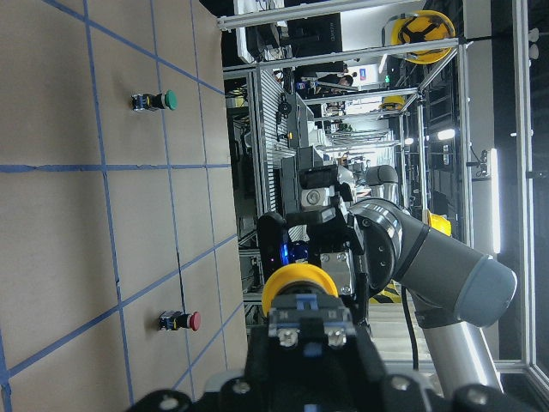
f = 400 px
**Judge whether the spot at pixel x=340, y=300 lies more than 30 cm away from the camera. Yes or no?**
No

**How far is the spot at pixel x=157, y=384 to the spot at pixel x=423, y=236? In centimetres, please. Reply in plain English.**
Approximately 63.4 cm.

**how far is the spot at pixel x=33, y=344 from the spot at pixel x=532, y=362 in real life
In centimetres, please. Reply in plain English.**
It's about 161.8 cm.

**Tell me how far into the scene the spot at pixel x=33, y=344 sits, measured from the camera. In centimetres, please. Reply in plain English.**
The depth is 50.2 cm.

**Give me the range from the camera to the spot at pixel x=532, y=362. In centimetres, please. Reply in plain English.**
Depth: 145.4 cm.

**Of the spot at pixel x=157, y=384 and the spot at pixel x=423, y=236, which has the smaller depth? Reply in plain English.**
The spot at pixel x=423, y=236 sits closer.

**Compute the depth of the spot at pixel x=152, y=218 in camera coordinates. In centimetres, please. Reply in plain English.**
The depth is 81.9 cm.

